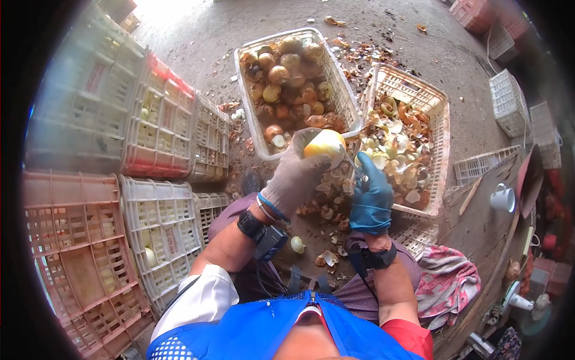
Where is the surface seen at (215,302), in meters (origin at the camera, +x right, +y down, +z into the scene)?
(-0.123, 0.161, 0.196)

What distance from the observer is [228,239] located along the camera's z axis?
11.67 inches

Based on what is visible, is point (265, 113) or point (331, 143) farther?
point (265, 113)

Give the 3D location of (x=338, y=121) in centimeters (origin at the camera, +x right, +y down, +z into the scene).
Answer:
(13.3, -24.1, 65.6)

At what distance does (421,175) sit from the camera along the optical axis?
0.60m

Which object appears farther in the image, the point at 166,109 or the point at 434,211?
the point at 434,211

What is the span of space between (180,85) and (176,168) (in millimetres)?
267

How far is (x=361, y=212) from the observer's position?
1.040 feet

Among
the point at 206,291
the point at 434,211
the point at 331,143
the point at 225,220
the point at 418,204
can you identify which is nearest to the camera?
the point at 206,291

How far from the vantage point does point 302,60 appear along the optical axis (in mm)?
587

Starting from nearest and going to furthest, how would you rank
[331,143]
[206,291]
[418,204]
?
[206,291]
[331,143]
[418,204]

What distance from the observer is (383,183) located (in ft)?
1.00

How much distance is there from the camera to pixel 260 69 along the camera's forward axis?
58.1 cm

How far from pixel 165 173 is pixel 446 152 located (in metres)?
0.95

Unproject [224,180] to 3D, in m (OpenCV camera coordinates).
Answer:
(-0.359, -0.023, 0.780)

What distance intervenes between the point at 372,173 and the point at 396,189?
1.203 ft

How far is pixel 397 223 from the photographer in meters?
0.76

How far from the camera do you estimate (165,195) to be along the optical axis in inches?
15.22

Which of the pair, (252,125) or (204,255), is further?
(252,125)

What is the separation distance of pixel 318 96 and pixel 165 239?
0.71 m

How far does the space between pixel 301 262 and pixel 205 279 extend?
2.090 ft

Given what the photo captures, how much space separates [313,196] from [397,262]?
0.49 m

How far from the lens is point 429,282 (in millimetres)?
422
